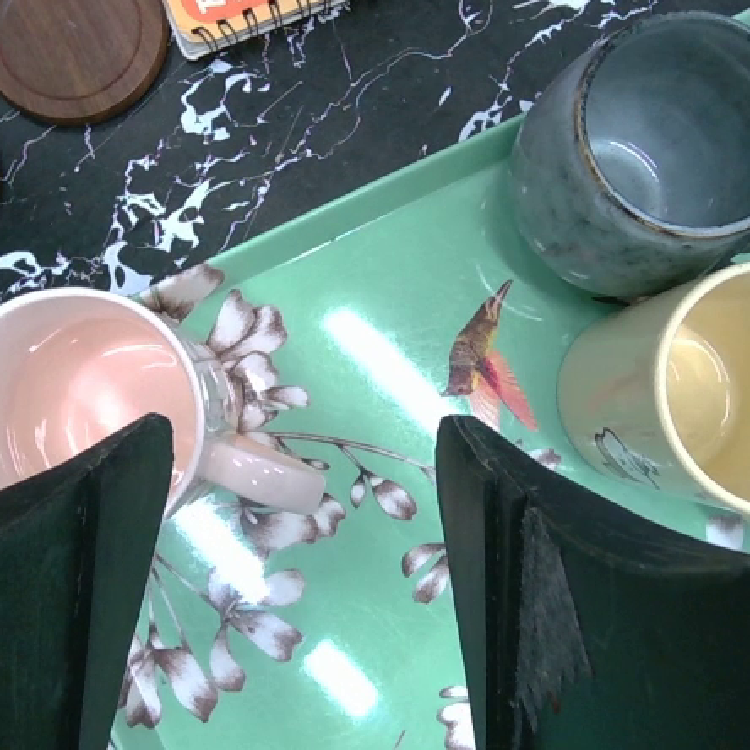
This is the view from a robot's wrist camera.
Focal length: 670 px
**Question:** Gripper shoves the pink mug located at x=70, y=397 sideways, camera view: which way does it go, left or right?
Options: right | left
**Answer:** left

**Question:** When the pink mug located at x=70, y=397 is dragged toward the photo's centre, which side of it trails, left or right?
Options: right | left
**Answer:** left

